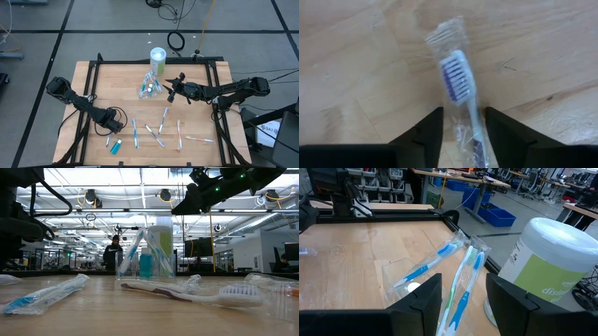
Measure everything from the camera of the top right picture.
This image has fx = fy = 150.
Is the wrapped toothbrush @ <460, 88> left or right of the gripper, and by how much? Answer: Compared with the fingertips, the wrapped toothbrush @ <460, 88> sits off to the side by 4 millimeters to the left.
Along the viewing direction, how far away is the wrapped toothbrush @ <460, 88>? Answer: The z-distance from the camera to the wrapped toothbrush @ <460, 88> is 91 millimeters.
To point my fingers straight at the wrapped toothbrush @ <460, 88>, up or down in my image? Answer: To point straight at the wrapped toothbrush @ <460, 88>, the robot's hand shifts in its camera picture up.
